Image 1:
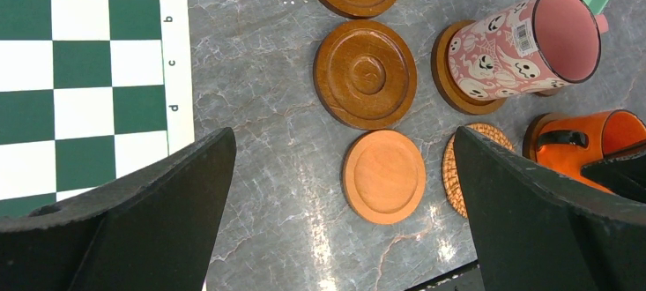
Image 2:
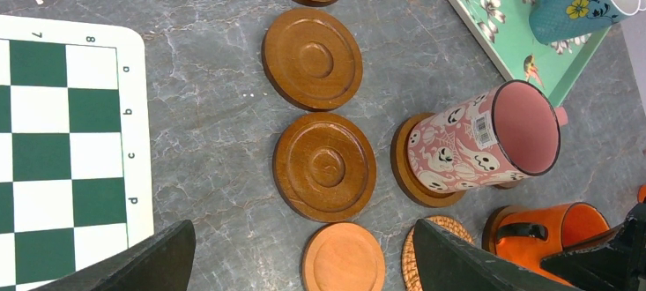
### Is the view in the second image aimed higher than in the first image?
yes

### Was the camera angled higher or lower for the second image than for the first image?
higher

